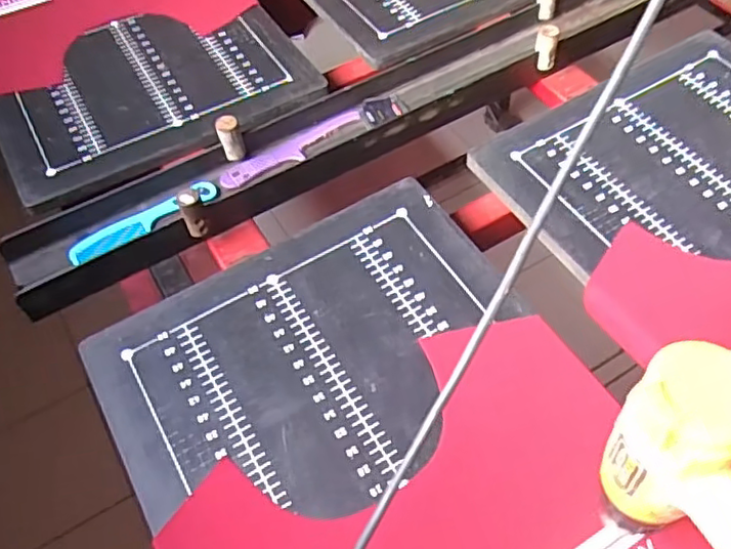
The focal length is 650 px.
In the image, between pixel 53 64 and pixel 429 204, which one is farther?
pixel 53 64

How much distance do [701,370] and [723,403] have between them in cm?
1.9

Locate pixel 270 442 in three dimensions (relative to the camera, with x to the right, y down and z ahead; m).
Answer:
(-0.085, 0.151, 0.586)

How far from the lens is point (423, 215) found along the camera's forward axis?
0.720 m

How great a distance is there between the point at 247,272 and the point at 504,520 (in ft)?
1.142

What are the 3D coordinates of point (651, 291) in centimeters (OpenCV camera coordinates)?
(28.6, 1.7, 65.3)

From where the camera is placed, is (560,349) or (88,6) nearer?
(560,349)

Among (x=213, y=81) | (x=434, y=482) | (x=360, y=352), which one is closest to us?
(x=434, y=482)

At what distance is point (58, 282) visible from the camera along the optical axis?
2.213 feet

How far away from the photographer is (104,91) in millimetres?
881

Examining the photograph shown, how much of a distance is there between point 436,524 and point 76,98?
710 millimetres

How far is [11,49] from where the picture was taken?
0.943 meters

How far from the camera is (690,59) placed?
86.4cm

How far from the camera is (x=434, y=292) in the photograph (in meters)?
0.664

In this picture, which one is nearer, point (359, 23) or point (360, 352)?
point (360, 352)

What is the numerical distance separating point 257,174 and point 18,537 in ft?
3.911

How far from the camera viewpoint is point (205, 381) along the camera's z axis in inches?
24.57

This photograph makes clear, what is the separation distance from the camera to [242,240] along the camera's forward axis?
0.737m

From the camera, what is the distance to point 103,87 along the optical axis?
88.5 cm

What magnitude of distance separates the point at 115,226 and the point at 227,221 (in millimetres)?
129

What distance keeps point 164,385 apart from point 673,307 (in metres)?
0.499

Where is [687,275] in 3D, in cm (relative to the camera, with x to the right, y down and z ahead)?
(32.8, 0.1, 66.6)

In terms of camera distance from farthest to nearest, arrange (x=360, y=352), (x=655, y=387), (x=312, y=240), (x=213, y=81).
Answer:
(x=213, y=81)
(x=312, y=240)
(x=360, y=352)
(x=655, y=387)
